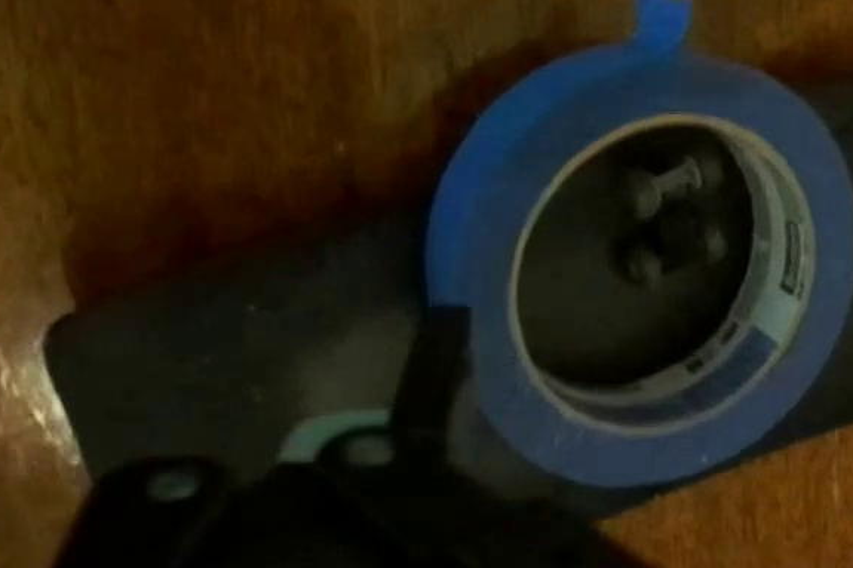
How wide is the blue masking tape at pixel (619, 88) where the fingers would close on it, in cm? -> Approximately 10.5 cm.
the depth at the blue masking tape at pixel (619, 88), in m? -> Roughly 0.246 m.
